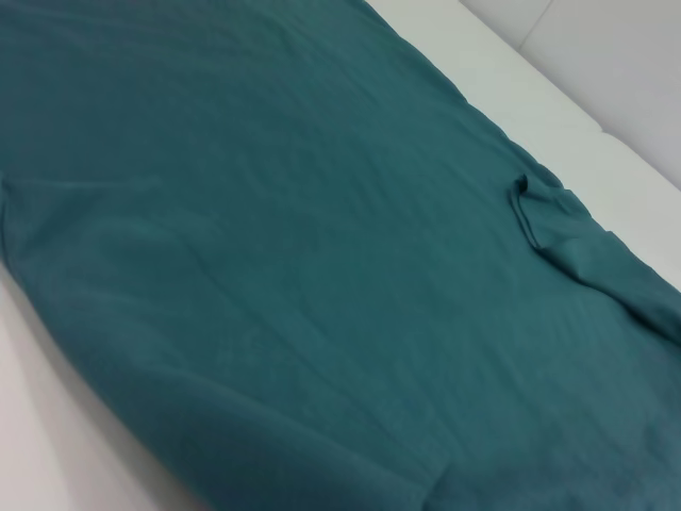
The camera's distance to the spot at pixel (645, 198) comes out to 75 cm.
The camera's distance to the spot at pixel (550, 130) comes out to 77 cm.
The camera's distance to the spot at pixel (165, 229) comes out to 30 cm.
